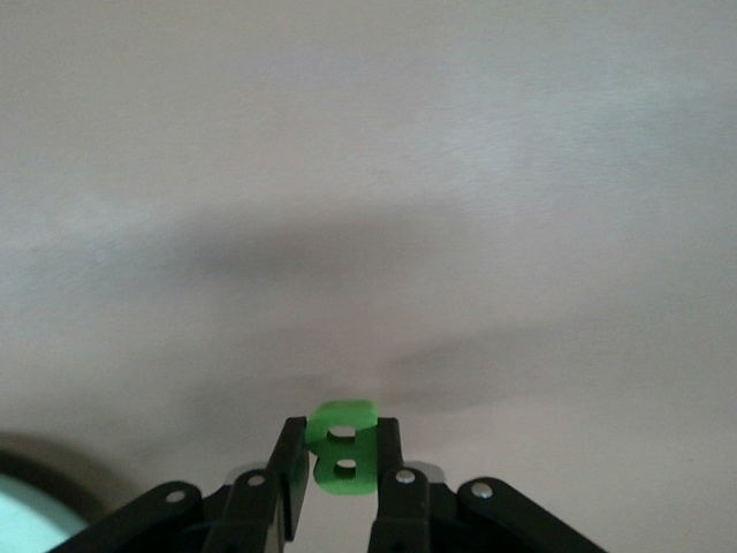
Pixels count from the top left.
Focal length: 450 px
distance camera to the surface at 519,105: 18.1cm
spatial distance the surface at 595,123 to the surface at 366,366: 14.2cm
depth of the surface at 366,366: 20.3cm
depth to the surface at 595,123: 18.2cm
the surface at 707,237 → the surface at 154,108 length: 24.1cm
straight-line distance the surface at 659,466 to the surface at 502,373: 8.8cm
